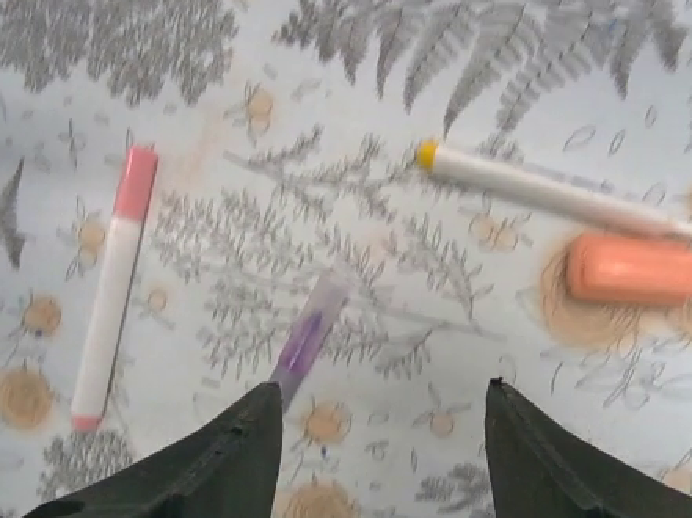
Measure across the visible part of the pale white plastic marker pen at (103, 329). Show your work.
Physical size ≈ 12.3 cm
Endpoints: (82, 429), (143, 148)
Apparent size = √((143 − 82)² + (429 − 148)²) = 288 px
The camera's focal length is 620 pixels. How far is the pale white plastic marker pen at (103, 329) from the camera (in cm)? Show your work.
Depth = focal length × physical size ÷ apparent size = 620 × 12.3 ÷ 288 = 26.5 cm
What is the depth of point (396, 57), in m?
0.24
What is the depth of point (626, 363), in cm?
22.9
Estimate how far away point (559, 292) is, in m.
0.23
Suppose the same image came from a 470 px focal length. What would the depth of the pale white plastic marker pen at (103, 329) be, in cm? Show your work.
Depth = focal length × physical size ÷ apparent size = 470 × 12.3 ÷ 288 = 20.1 cm
